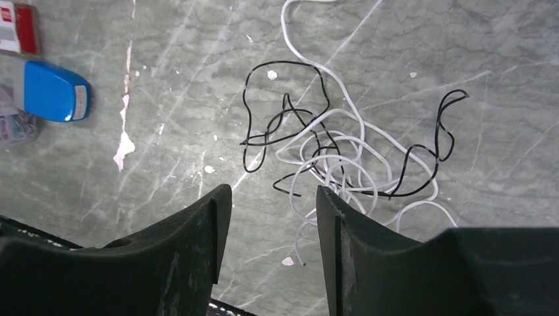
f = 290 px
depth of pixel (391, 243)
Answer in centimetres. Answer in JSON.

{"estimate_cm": 7.1}

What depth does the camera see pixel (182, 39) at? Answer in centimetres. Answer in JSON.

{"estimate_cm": 21.5}

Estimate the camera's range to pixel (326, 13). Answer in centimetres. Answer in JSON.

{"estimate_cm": 19.2}

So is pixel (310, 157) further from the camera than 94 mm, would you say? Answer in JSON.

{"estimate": true}

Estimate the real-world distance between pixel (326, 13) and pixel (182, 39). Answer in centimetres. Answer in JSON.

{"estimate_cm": 10.8}

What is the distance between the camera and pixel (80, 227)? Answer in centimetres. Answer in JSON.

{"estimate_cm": 29.0}

